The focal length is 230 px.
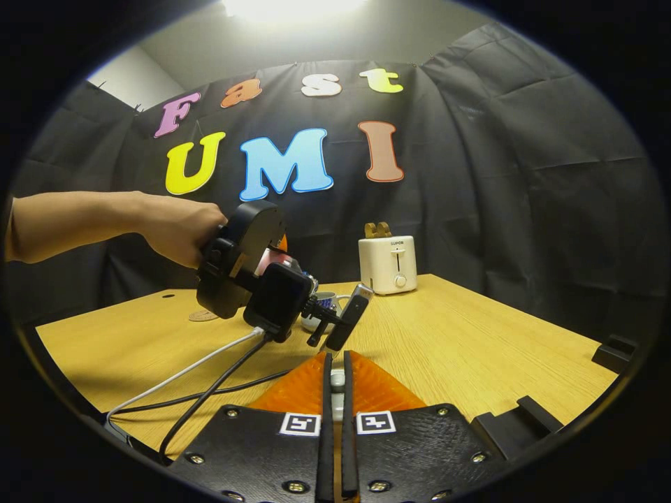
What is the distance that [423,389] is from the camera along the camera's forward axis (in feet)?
0.541

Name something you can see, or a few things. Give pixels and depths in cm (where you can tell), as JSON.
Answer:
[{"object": "table", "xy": [481, 350], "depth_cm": 21.0}, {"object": "teapot", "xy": [310, 324]}, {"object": "coaster", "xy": [203, 316], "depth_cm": 44.3}, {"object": "toaster", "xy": [387, 264], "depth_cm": 54.7}]

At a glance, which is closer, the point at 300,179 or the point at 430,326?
the point at 430,326

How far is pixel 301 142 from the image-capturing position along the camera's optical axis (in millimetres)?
771

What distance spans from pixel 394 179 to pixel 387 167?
0.063 m

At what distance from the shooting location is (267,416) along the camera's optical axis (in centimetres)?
5.9

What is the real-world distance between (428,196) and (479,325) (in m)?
0.642

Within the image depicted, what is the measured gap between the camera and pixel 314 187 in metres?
0.769

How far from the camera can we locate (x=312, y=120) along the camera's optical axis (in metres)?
0.781

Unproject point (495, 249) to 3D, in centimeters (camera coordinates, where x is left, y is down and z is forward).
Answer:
(-53.7, -1.3, 61.0)

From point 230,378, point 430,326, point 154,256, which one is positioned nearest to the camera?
point 230,378

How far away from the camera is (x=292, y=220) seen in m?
0.770

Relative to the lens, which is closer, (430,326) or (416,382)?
(416,382)

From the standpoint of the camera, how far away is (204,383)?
7.25 inches

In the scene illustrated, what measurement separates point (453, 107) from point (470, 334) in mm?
1019

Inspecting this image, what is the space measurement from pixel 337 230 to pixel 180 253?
2.106 feet

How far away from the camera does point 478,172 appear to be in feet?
2.138

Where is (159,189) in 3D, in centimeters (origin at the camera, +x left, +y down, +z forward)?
(76.1, -31.2, 71.3)
